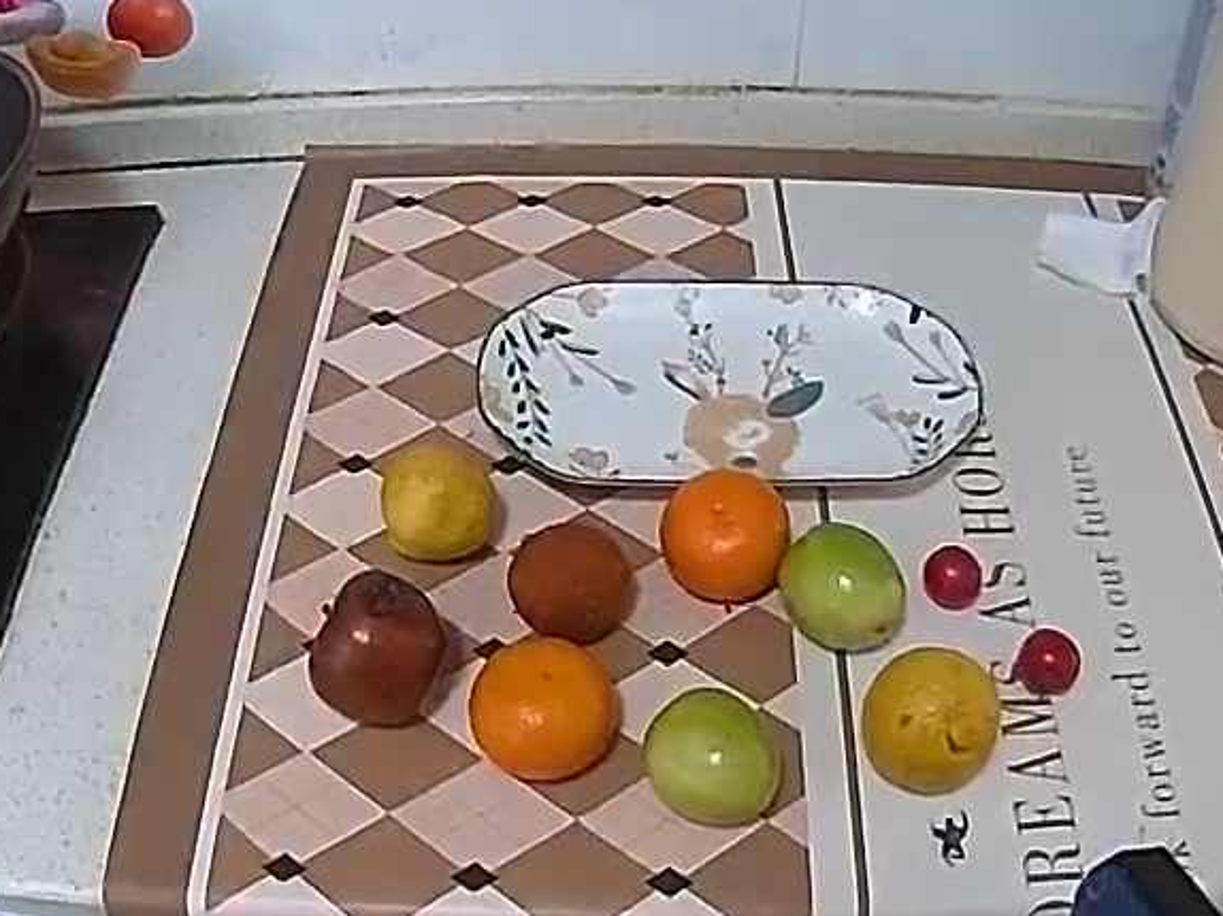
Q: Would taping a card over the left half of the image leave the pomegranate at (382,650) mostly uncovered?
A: No
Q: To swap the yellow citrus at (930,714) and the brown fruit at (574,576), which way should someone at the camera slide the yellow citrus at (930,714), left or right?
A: Left
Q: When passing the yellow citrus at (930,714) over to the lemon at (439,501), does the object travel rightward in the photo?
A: No
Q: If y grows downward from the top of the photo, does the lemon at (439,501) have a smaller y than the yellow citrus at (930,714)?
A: Yes
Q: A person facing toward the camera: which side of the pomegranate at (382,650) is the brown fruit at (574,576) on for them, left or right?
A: Left
